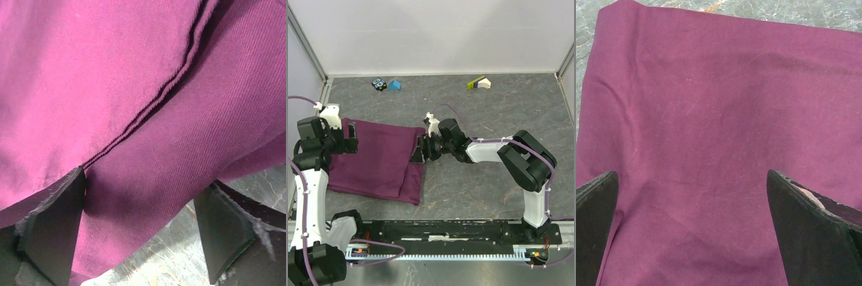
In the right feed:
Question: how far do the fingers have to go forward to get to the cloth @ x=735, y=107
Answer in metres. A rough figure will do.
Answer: About 0.12 metres, forward only.

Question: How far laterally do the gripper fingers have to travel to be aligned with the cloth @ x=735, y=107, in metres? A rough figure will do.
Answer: About 0.05 metres right.

